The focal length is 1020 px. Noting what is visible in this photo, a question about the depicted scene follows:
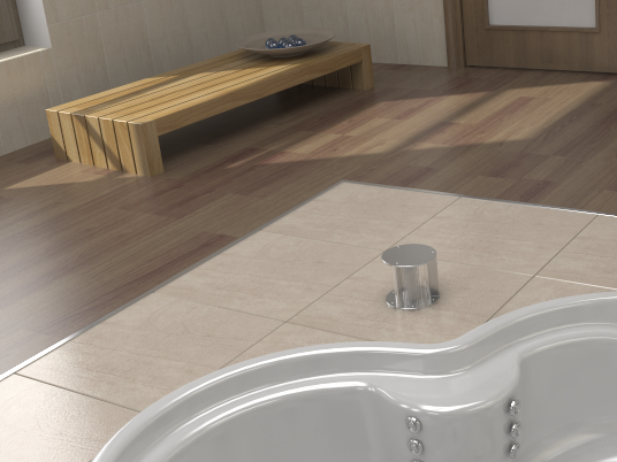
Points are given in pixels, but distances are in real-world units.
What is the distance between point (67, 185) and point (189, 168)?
477 millimetres

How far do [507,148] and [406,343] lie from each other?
5.25ft

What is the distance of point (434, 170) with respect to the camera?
378 centimetres

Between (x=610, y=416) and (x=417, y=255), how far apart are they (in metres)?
0.67

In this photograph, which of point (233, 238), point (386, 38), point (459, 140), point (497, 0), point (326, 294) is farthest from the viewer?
point (386, 38)

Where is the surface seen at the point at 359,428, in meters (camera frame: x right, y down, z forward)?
(0.13, 0.49, 2.56)

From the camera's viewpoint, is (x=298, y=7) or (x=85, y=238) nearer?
(x=85, y=238)

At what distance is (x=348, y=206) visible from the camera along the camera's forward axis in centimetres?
354

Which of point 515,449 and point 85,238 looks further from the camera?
point 85,238

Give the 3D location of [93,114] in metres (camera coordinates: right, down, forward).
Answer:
(-0.87, -0.48, 4.25)

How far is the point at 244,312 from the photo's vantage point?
2.86 m

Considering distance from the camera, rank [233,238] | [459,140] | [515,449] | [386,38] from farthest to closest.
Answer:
[386,38], [459,140], [233,238], [515,449]

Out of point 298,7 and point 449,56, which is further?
point 298,7

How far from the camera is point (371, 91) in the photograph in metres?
4.99

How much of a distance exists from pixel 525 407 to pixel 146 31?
3301mm

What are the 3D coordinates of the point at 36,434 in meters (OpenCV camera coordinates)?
(-0.61, 0.46, 2.40)

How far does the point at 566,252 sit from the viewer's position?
9.72ft

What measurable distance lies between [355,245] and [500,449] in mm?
962

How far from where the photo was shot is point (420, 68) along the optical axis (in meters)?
5.34

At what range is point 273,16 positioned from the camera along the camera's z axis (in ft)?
19.3

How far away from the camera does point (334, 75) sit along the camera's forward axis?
5.13 m

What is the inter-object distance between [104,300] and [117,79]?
90.5 inches

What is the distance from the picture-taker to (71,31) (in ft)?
15.9
